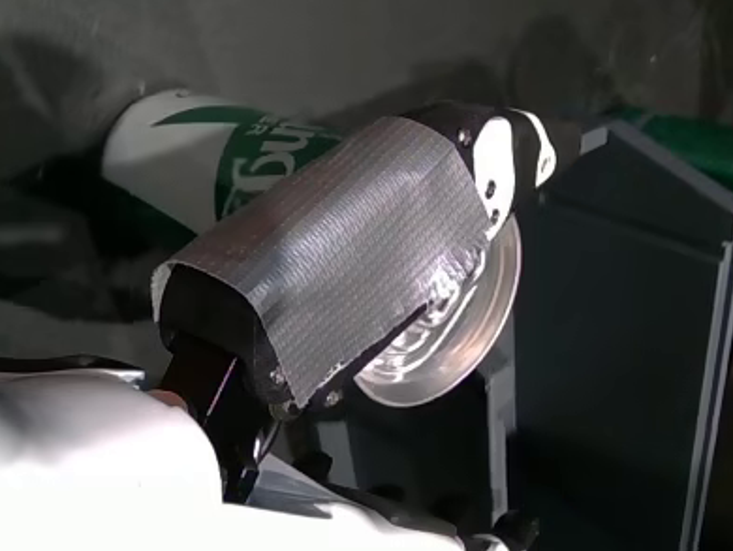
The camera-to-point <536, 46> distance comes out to 34.9 cm.
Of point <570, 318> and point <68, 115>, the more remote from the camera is point <570, 318>.
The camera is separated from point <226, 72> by 24.9 cm.
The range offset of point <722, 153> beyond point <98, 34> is 12.0 cm.
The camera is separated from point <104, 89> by 22.4 cm.
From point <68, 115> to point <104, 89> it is 1.3 cm.
